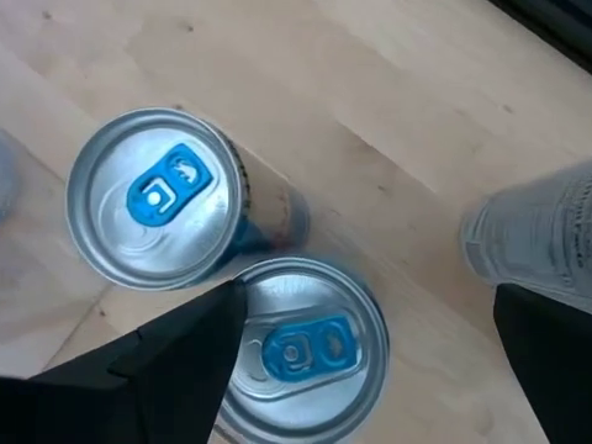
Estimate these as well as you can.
The distance from the camera to point (163, 241) is 0.116 metres.
The distance between the lens and point (302, 173) is 0.242 metres.
The segment joining point (107, 143) and point (163, 241) has a length of 0.032 metres.
A straight line from point (204, 22) to point (307, 315) would be 0.216 metres long.
